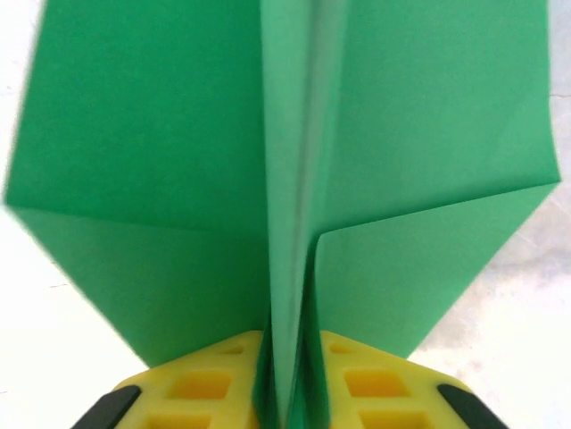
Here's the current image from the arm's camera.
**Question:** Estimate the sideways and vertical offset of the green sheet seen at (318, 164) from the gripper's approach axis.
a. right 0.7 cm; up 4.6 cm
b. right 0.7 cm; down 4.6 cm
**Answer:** a.

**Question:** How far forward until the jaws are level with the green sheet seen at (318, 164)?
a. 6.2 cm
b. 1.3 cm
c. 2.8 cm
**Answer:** b.

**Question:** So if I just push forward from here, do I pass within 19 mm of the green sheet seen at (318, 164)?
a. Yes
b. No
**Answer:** b.

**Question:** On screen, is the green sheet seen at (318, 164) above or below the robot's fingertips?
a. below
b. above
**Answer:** b.

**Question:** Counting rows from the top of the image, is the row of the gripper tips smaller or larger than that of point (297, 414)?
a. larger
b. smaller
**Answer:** b.

